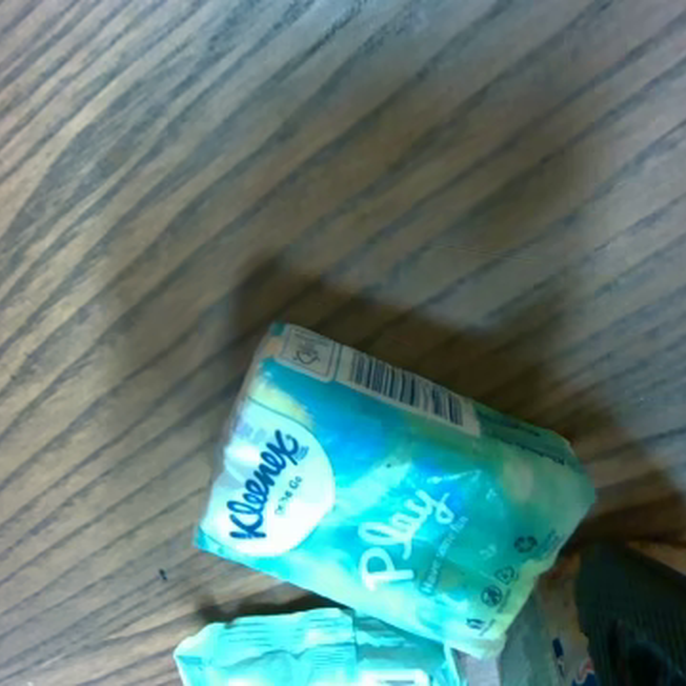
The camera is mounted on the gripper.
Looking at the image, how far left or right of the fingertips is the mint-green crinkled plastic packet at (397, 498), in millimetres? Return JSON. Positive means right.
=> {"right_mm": 23}
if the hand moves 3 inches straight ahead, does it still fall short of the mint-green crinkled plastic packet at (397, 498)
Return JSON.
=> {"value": false}
